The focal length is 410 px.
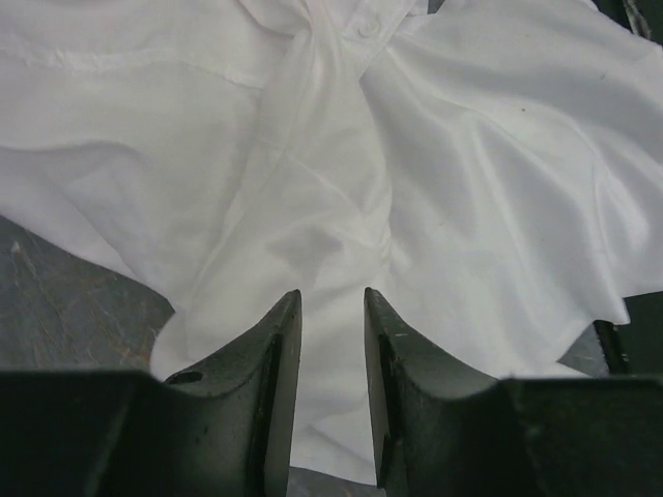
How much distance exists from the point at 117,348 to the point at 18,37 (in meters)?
0.201

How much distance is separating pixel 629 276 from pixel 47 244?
0.390m

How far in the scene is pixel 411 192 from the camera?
0.831 feet

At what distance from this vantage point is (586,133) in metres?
0.236

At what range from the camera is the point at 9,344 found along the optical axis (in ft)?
0.992

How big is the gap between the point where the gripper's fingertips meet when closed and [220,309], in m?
0.095

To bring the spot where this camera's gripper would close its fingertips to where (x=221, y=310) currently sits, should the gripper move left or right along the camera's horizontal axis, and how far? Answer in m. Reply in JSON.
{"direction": "left", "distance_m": 0.061}

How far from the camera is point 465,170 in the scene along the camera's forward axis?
0.772 ft

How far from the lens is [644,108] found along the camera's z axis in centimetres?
23.2

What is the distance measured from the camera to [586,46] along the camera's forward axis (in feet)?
0.765

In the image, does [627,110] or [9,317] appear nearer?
[627,110]

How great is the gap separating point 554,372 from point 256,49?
0.255 metres

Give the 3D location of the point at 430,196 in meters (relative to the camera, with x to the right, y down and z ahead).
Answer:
(0.057, -0.033, 0.250)

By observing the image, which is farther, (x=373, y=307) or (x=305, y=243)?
(x=305, y=243)

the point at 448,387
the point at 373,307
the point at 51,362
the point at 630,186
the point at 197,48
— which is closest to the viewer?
the point at 448,387

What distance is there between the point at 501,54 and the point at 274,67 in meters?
0.136

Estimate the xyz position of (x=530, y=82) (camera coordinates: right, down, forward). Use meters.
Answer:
(0.115, -0.100, 0.239)

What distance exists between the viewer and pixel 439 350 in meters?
0.093

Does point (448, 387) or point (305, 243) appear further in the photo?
point (305, 243)

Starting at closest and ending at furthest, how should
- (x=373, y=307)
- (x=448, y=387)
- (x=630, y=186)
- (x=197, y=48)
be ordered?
(x=448, y=387)
(x=373, y=307)
(x=197, y=48)
(x=630, y=186)

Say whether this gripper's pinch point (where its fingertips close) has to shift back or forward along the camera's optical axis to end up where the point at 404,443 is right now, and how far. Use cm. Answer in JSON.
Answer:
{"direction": "back", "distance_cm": 8.0}

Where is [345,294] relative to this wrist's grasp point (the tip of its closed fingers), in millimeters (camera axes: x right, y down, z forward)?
(6, 6, 72)

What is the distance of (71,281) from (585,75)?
1.200ft

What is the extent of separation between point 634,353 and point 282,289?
216mm

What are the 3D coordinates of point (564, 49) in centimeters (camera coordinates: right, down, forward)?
(13.2, -11.8, 23.5)

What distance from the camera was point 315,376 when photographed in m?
0.242

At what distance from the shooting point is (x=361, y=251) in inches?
8.73
